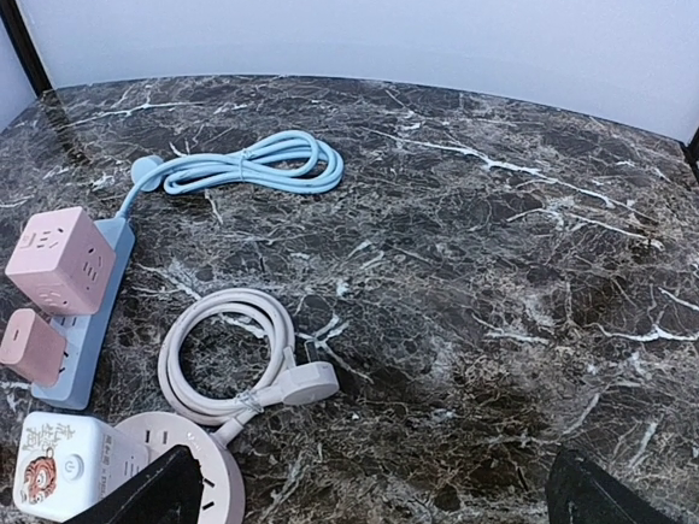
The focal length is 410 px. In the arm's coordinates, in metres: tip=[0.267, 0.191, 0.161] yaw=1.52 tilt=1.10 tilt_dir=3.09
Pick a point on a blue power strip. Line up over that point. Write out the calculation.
Blue power strip: at (84, 333)
Going straight down, the gripper lands at: (376, 514)
Offset right in the image ≈ -0.217 m
Offset up in the image ≈ 0.101 m
Image right, in the arm's axes = (cos(yaw), sin(yaw)) = (cos(1.52), sin(1.52)) = (0.051, 0.999)
Image up, in the arm's axes = (-sin(yaw), cos(yaw)) = (-0.999, 0.051)
Move = offset right · image right + offset up · image up = -0.217 · (0.051, 0.999) + 0.101 · (-0.999, 0.051) = (-0.112, -0.212) m
New position = tip + move = (0.267, 0.191) + (-0.112, -0.212) = (0.155, -0.021) m
Length of the move = √((-0.112)² + (-0.212)²) = 0.240 m
Lined up before the move (within 0.02 m)? 0.240 ≥ 0.02, so no
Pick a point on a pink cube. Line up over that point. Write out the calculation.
Pink cube: at (63, 259)
Going straight down, the gripper lands at: (376, 514)
Offset right in the image ≈ -0.212 m
Offset up in the image ≈ 0.125 m
Image right, in the arm's axes = (cos(yaw), sin(yaw)) = (cos(1.52), sin(1.52)) = (0.051, 0.999)
Image up, in the arm's axes = (-sin(yaw), cos(yaw)) = (-0.999, 0.051)
Move = offset right · image right + offset up · image up = -0.212 · (0.051, 0.999) + 0.125 · (-0.999, 0.051) = (-0.136, -0.205) m
New position = tip + move = (0.267, 0.191) + (-0.136, -0.205) = (0.131, -0.014) m
Length of the move = √((-0.136)² + (-0.205)²) = 0.246 m
Lined up before the move (within 0.02 m)? 0.246 ≥ 0.02, so no
